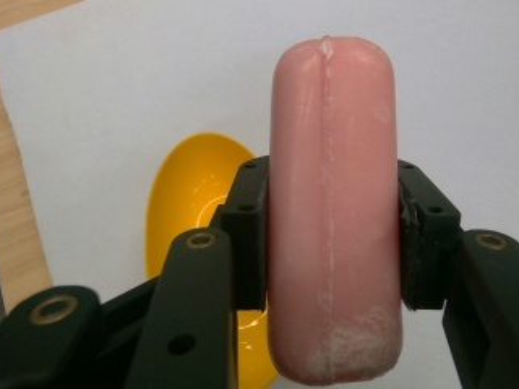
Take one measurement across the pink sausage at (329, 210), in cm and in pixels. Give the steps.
Physical size: about 2.7 cm
Opposite edges: (270, 212), (398, 208)
Size in the image = sqrt((398 - 270)^2 + (212 - 208)^2) = 128 px
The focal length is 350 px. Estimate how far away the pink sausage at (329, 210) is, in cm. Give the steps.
Depth = focal length * physical size / size in the image = 350 * 2.7 / 128 = 7.4 cm
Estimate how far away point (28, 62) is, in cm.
26.5
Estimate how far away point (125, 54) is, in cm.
26.9
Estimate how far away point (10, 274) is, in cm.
23.2
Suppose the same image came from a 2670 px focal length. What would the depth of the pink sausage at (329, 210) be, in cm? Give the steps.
Depth = focal length * physical size / size in the image = 2670 * 2.7 / 128 = 56.3 cm
